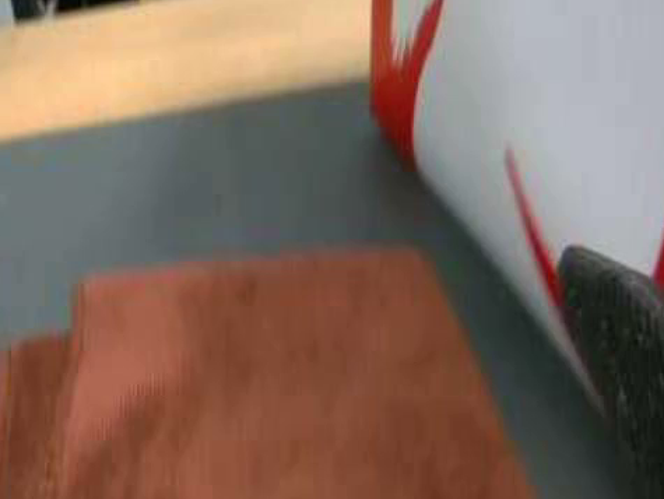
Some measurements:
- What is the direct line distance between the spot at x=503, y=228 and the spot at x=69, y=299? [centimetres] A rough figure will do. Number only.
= 19
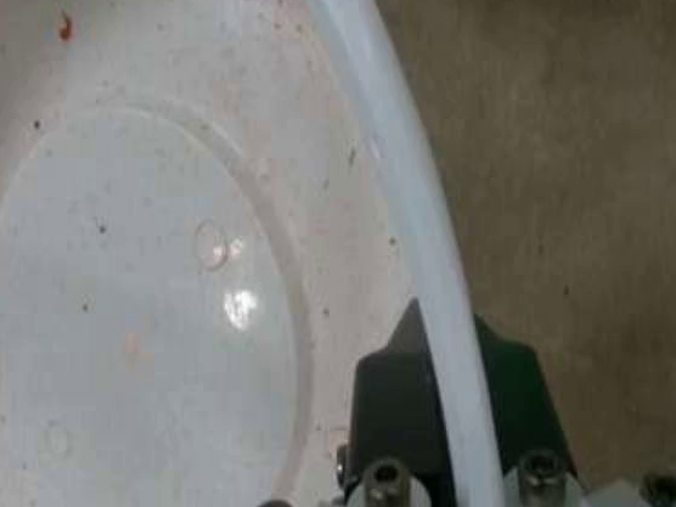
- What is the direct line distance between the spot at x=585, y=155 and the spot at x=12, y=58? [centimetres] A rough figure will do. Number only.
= 58
